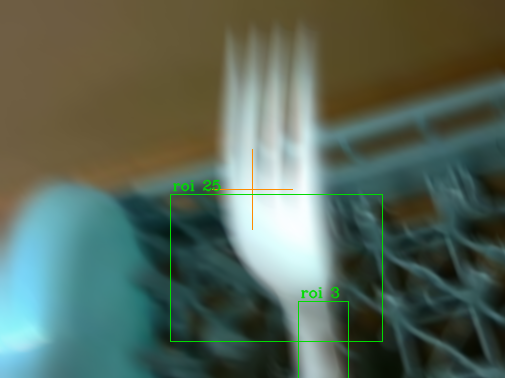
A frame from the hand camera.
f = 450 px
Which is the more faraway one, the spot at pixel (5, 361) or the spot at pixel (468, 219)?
The spot at pixel (468, 219) is deeper.

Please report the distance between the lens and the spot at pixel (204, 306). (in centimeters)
Close to 36.2 cm.

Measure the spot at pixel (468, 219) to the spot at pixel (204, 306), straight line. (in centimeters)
21.1 cm or so.

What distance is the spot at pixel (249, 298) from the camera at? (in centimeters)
Around 35.0 cm.

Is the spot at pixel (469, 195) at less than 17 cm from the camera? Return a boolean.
False

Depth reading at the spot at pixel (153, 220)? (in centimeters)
The camera is 36.0 cm from the spot at pixel (153, 220).

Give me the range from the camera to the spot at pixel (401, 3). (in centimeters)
Maybe 33.3 cm.

